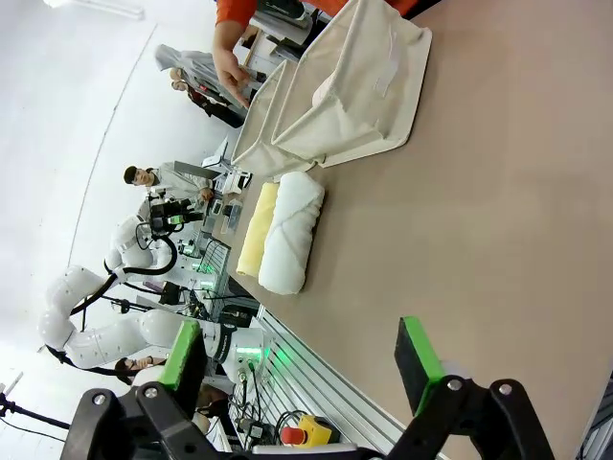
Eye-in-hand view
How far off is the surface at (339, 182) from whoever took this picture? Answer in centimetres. 60.5 centimetres
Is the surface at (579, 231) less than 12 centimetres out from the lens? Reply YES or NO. NO
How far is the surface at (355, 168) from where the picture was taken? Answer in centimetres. 56.8 centimetres
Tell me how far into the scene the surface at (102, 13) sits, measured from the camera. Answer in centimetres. 416.6 centimetres
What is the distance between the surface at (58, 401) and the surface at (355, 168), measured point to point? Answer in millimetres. 4167 millimetres
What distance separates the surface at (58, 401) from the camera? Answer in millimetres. 2857 millimetres
